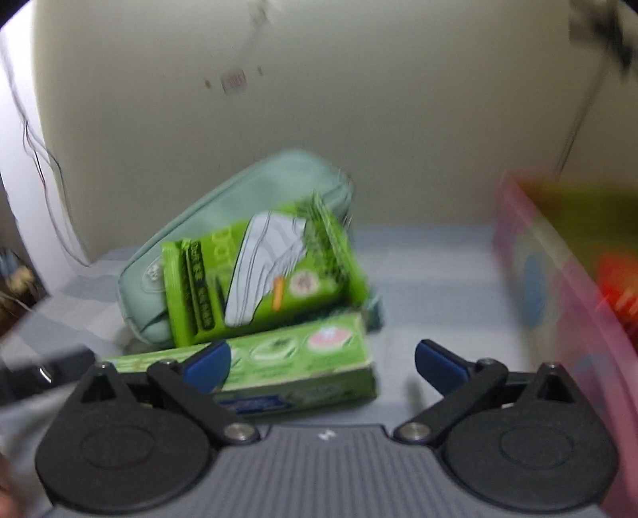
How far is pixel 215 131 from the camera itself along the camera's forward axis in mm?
294

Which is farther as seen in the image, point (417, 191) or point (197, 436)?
point (417, 191)

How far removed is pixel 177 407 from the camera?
67 mm

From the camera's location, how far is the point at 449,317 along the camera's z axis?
229 mm

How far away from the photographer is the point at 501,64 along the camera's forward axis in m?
0.202

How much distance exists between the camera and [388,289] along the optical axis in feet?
0.897

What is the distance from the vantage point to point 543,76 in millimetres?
194

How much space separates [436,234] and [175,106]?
1.129ft

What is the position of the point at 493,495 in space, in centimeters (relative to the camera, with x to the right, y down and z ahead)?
(2.9, 3.8, 3.5)

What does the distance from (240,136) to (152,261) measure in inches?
6.79

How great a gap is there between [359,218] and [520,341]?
0.212 m

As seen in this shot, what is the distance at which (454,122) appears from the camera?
0.818 feet

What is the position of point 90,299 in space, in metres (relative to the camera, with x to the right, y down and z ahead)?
(-0.407, 0.042, 0.390)

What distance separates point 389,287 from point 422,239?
0.084 m

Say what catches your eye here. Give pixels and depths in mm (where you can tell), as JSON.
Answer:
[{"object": "pale mint zip pouch", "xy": [239, 207]}, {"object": "pink tin", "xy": [558, 287]}, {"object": "white sneaker drawing", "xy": [271, 275], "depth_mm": 197}, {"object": "cream wall", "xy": [359, 100], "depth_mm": 256}]

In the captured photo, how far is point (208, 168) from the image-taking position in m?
0.321

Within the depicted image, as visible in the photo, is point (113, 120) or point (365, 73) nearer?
point (365, 73)

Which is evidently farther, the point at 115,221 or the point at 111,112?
the point at 115,221
